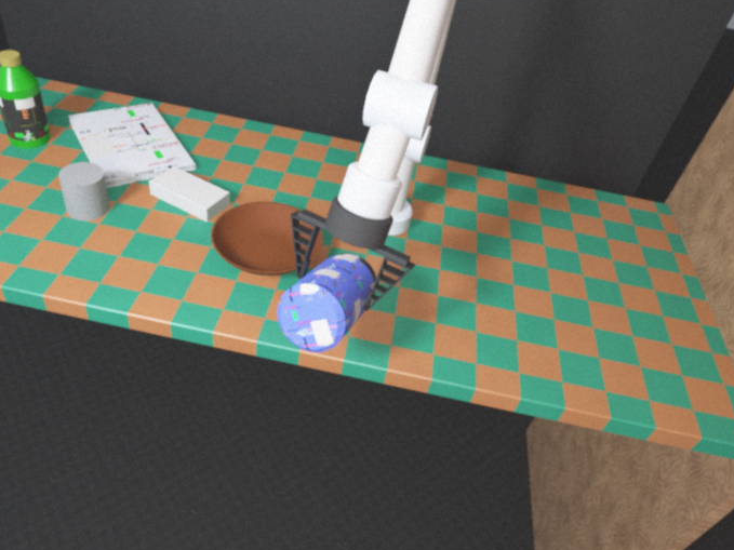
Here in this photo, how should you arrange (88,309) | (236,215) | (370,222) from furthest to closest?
1. (236,215)
2. (88,309)
3. (370,222)

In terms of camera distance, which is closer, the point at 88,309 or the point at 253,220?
the point at 88,309

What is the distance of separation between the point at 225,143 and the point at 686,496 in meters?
0.930

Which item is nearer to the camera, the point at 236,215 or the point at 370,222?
the point at 370,222

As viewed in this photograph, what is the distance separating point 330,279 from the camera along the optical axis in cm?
62.6

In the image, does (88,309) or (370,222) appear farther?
(88,309)

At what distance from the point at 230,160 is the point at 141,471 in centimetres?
83.6

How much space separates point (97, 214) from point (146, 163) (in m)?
0.142

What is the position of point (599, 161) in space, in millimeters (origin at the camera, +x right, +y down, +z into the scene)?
(502, -246, 1303)

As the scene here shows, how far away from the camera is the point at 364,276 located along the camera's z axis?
0.679 m

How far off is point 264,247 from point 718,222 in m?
0.710

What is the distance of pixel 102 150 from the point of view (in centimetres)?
97.1

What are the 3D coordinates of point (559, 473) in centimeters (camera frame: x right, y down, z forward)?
(43.9, 45.4, 138.5)

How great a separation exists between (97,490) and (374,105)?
1.222m

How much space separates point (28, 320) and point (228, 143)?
1.024m

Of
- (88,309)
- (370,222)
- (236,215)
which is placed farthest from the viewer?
(236,215)

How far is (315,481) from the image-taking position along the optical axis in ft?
4.833

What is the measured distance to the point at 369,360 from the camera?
752mm

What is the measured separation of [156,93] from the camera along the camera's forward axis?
1.336 meters

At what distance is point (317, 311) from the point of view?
0.606 metres

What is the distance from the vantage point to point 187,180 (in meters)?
0.923

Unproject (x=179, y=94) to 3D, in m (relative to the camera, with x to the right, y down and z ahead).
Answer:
(-0.424, -0.409, 1.330)

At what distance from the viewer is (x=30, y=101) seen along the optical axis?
3.014ft
